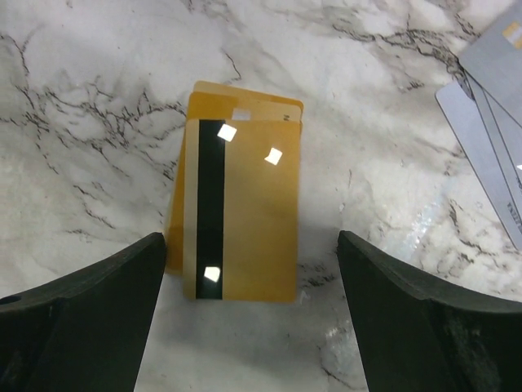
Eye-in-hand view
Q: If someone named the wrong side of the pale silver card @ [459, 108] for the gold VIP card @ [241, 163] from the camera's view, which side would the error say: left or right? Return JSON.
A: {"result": "right"}
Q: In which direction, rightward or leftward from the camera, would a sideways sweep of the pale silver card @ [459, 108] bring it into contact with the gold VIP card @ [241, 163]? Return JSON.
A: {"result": "leftward"}
